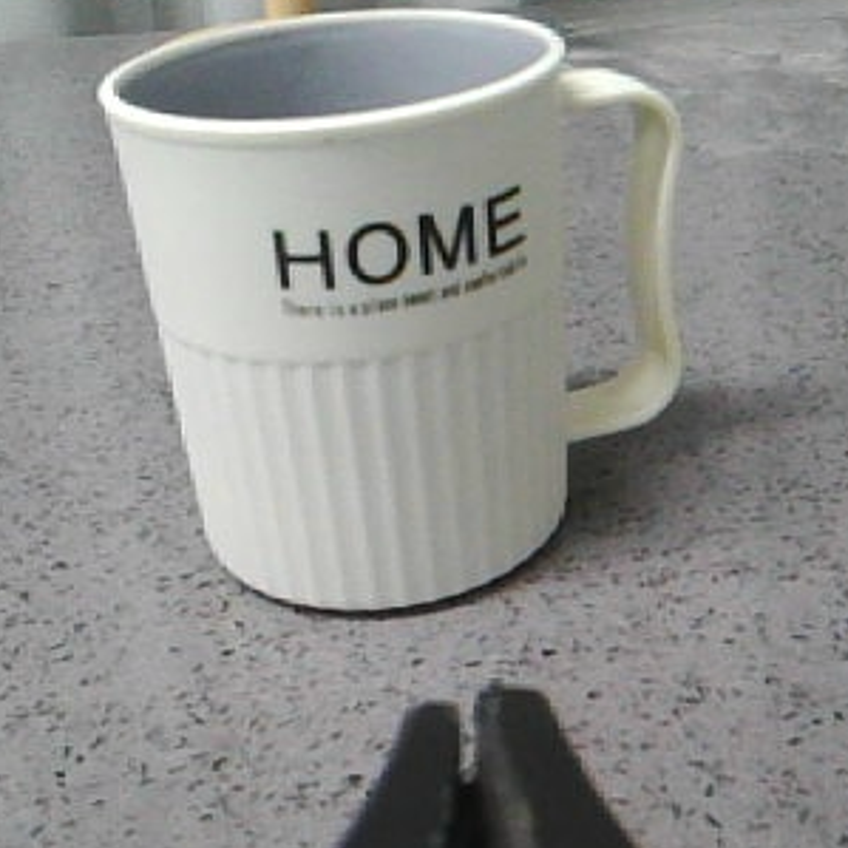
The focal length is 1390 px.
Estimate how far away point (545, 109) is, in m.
0.241
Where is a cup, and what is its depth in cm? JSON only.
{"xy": [372, 299], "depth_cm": 23.4}
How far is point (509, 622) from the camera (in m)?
0.263
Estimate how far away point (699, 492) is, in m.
0.298
